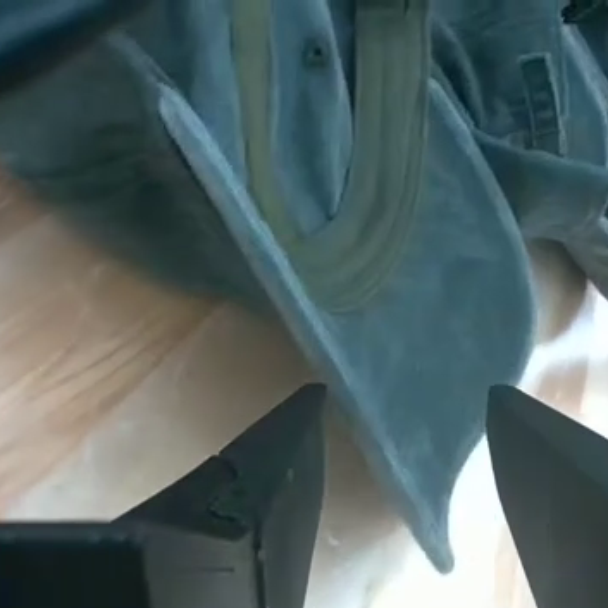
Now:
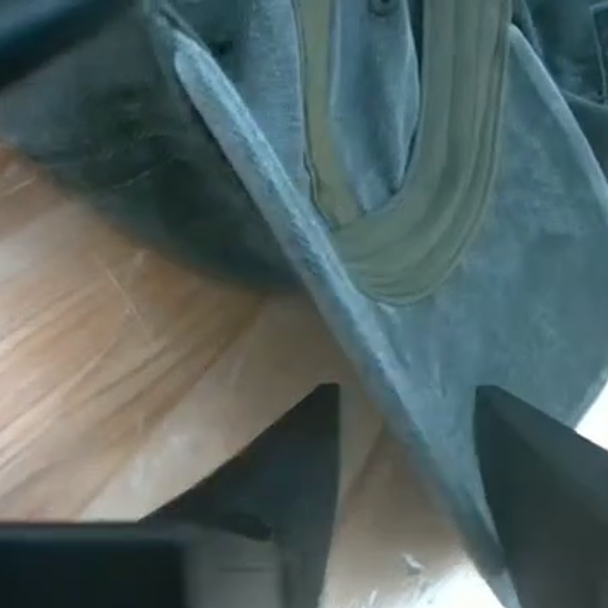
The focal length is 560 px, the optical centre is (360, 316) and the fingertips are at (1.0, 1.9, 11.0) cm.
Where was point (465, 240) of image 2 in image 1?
[392, 262]
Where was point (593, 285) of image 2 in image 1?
[503, 303]
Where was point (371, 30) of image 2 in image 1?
[306, 78]
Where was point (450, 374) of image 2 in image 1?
[381, 376]
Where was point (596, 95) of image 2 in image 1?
[526, 133]
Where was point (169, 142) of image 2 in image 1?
[148, 166]
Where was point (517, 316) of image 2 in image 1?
[437, 328]
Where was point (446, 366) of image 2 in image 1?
[377, 369]
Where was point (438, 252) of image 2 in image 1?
[368, 271]
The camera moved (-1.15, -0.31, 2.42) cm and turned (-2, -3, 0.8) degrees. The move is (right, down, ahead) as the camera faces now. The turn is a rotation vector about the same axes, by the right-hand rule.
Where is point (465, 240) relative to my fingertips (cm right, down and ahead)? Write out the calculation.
In image 1: (392, 262)
Lens distortion: small
With the camera's turn undone = (392, 262) rotated by (2, 3, -0.8) degrees = (421, 241)
Parallax in x = 421 − 465 = -44 px
Pixels from centre = 421 − 360 = 61 px
Depth = (focal length × move right − pixels from centre × move ahead) ÷ parallax = (560 × (-1.15) − 61 × 2.42) ÷ (-44) = (-644 − 147.62) ÷ (-44) = -791.62 ÷ (-44) = 18.0 cm
Right of the camera = (x − centre x) × depth ÷ focal length = (465 − 360) × 18.0 ÷ 560 = 3.4 cm
Down from the camera = (y − centre y) × depth ÷ focal length = (240 − 316) × 18.0 ÷ 560 = -2.4 cm
Offset = (right, down, depth) − fingertips = (3.4, -2.4, 18.0) − (1.0, 1.9, 11.0) = (2.4, -4.3, 7.0) cm
Between the fingers? no
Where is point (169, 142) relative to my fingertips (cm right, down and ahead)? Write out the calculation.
In image 1: (148, 166)
Lens distortion: small
With the camera's turn undone = (148, 166) rotated by (2, 3, -0.8) degrees = (177, 151)
Parallax in y = 151 − 142 = 9 px, too small to triangulate
Depth by eye ≈ 11.5 cm
Right of the camera = (x − centre x) × depth ÷ focal length = (169 − 360) × 11.5 ÷ 560 = -3.9 cm
Down from the camera = (y − centre y) × depth ÷ focal length = (142 − 316) × 11.5 ÷ 560 = -3.6 cm
Offset = (right, down, depth) − fingertips = (-3.9, -3.6, 11.5) − (1.0, 1.9, 11.0) = (-4.9, -5.5, 0.5) cm
Between the fingers? no
